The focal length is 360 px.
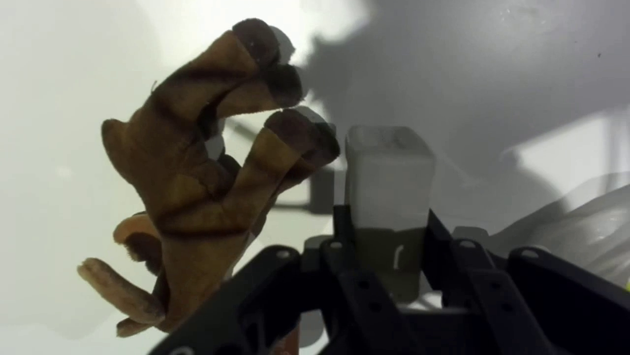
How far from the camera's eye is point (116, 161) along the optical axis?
21.8 cm

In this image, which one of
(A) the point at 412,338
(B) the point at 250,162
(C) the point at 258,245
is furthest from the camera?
(C) the point at 258,245

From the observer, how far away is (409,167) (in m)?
0.141

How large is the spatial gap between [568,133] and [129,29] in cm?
29.9

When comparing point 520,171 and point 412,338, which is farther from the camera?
point 520,171

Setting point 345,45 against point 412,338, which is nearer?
point 412,338

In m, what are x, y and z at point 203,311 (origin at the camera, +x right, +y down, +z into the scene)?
(-0.029, 0.034, 0.093)

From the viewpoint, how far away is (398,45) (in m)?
0.231

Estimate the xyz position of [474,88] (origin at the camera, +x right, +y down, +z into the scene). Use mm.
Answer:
(105, -60, 239)

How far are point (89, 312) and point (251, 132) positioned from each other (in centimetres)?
20.8

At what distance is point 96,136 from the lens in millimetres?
249

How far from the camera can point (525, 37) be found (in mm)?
229

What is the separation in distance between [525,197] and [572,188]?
33 mm

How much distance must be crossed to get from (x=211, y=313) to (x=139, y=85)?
0.645 ft

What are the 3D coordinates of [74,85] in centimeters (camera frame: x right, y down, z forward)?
(-15.9, -6.2, 23.8)

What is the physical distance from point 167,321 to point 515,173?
26.3 cm

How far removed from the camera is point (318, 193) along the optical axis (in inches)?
10.40

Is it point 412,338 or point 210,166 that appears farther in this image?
point 210,166

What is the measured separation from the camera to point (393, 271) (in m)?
0.153

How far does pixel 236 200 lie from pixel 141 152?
0.197 feet

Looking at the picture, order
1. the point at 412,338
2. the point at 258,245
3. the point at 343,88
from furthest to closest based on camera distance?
the point at 258,245, the point at 343,88, the point at 412,338

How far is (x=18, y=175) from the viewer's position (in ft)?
0.848

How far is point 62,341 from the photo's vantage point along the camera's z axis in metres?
0.310
